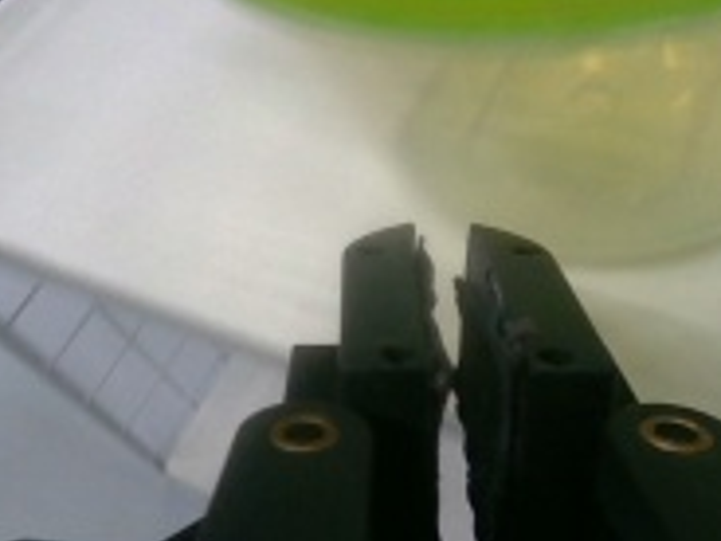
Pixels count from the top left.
Is it pixel (x=628, y=284) or pixel (x=131, y=452) that's closer to the camera?
pixel (x=628, y=284)

How far off is pixel (x=37, y=49) from whoever took this picture?
~21.5 centimeters

Depth reading at pixel (x=92, y=41)?
~21.1 centimeters

Could you estimate how far pixel (x=111, y=452) is from the camera?
~38.0 centimeters

Give me the direct distance from pixel (x=131, y=452) to pixel (x=111, y=452).
~1.0 centimeters

